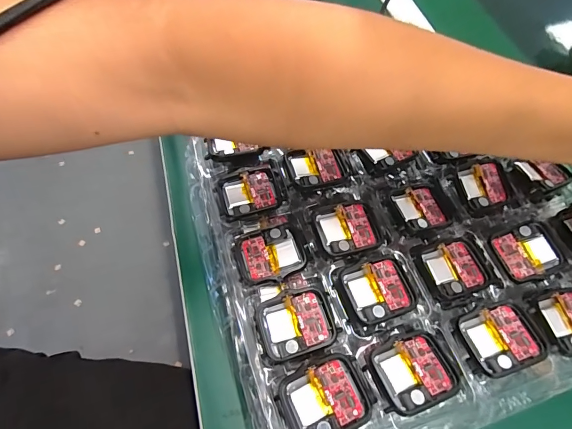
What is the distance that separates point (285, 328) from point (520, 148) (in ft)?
0.548

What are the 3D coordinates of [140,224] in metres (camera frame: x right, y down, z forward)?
(-0.409, 0.029, 1.057)

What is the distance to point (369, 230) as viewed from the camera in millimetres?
252

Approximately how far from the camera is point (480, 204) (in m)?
0.272

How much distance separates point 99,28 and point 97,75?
0.062ft

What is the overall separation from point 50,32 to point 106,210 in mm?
1007

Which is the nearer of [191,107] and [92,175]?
[191,107]

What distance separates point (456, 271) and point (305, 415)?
0.131m

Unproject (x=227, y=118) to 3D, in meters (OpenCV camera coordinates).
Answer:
(-0.030, -0.049, 0.193)

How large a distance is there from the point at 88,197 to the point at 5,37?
3.424ft

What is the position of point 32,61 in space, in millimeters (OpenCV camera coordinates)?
(-96, -58, 142)

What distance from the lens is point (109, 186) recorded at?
3.564 feet

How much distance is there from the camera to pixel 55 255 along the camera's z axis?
39.59 inches

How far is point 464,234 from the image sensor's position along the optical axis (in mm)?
259

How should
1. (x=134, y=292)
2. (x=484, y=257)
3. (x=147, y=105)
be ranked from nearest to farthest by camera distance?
(x=147, y=105)
(x=484, y=257)
(x=134, y=292)

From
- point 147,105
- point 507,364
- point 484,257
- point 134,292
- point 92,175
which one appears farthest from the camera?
point 92,175

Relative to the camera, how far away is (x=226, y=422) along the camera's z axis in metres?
0.241

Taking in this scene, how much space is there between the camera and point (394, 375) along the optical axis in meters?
0.206

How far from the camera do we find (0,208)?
3.359 feet

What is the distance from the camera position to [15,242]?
3.306ft

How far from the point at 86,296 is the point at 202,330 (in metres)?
0.838

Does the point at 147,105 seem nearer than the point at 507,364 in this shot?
Yes

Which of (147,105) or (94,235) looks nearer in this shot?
(147,105)
